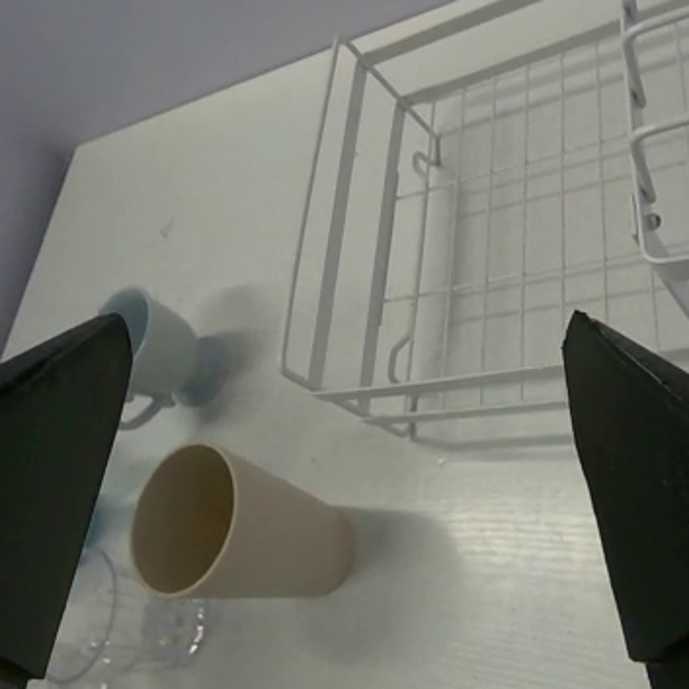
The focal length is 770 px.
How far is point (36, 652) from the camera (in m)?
0.11
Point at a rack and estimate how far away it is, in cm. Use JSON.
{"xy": [557, 92], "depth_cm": 58.4}
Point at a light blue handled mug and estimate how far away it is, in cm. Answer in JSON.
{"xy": [180, 365], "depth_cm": 62.2}
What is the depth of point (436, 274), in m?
0.57
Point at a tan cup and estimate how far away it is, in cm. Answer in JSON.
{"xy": [258, 551], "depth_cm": 43.0}
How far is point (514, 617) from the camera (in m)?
0.43
